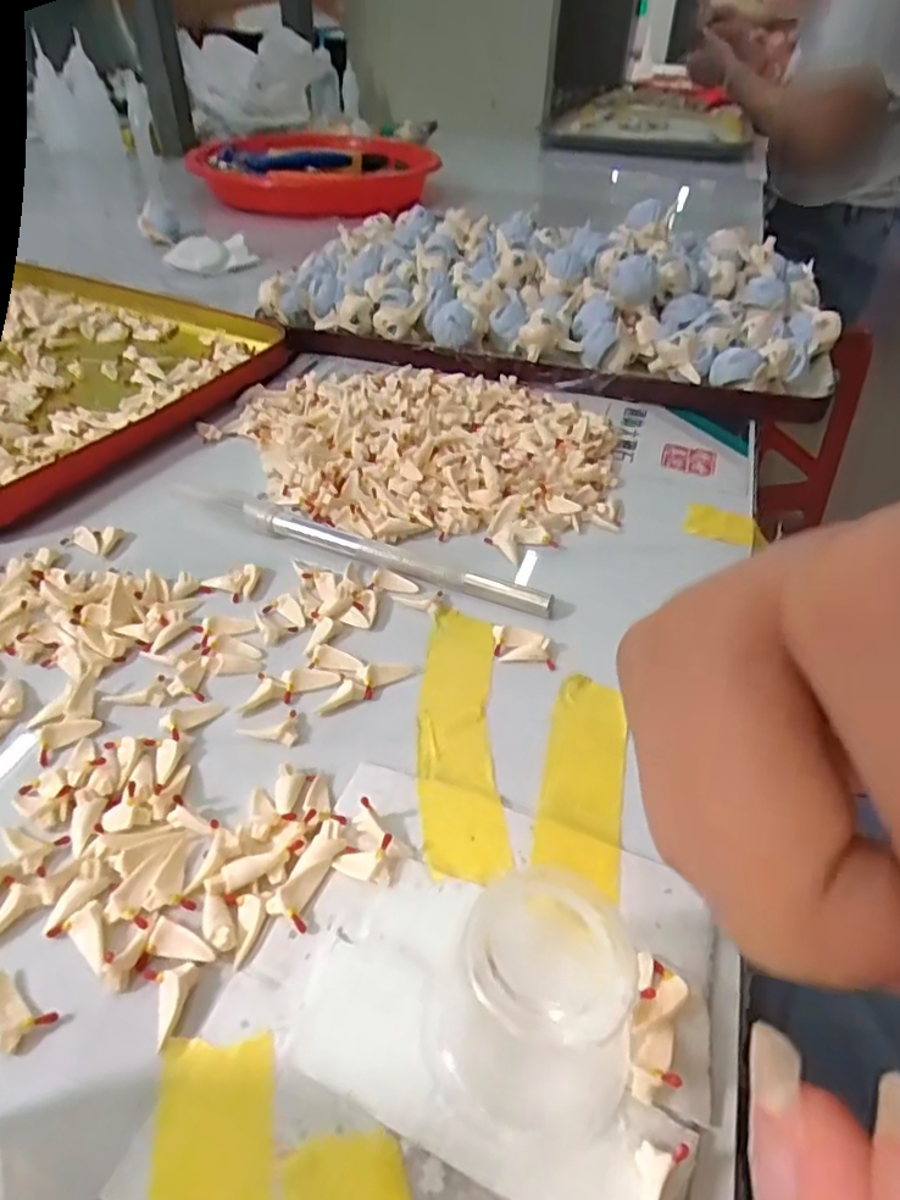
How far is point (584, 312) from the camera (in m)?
0.391
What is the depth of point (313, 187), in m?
0.635
